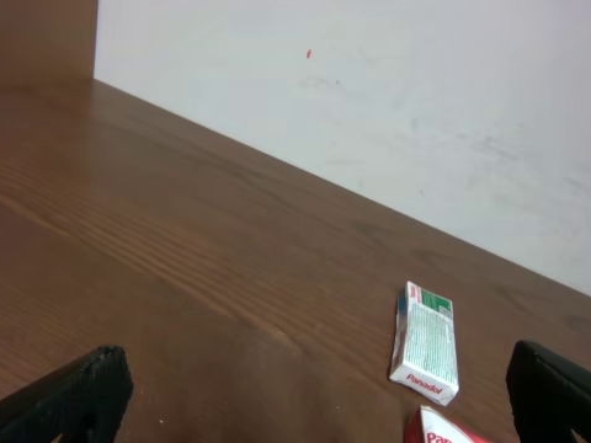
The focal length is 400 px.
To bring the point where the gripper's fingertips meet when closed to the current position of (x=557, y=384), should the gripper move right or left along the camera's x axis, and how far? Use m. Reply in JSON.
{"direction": "right", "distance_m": 0.048}

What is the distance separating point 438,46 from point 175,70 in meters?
0.401

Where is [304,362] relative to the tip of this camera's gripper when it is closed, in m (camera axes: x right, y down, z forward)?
(0.005, 0.078, 0.222)

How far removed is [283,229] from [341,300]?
4.81 inches

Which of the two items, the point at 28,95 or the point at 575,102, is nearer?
the point at 575,102

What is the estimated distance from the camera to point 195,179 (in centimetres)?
51.4

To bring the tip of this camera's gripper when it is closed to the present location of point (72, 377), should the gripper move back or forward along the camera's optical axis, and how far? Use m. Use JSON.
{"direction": "back", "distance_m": 0.019}

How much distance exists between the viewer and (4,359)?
0.250 metres

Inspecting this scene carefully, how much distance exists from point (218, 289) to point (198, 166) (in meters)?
0.240

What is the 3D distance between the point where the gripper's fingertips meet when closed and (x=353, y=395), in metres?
0.236

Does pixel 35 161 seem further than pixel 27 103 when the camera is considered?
No

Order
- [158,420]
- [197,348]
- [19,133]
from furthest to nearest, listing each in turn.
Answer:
[19,133] → [197,348] → [158,420]

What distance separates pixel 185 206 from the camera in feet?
1.495

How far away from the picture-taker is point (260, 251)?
1.395 ft

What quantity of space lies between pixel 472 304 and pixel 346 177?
26.6 cm

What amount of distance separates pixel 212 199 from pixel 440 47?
35.2 cm

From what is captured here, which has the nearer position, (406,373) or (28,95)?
(406,373)

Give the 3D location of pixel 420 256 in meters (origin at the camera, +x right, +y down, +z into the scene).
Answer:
(0.165, 0.046, 0.523)

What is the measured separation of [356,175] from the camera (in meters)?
0.619

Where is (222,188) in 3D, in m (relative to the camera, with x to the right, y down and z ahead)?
(-0.093, -0.042, 0.514)

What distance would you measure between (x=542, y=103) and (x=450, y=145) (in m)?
0.123

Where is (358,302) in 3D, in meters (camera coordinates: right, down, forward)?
(0.064, 0.082, 0.403)

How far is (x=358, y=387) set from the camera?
31.3 centimetres

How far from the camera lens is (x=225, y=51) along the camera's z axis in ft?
1.990

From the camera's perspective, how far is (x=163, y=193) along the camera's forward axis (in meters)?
0.465

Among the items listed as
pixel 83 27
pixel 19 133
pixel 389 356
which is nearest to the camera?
pixel 389 356

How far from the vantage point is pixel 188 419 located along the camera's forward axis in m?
0.252
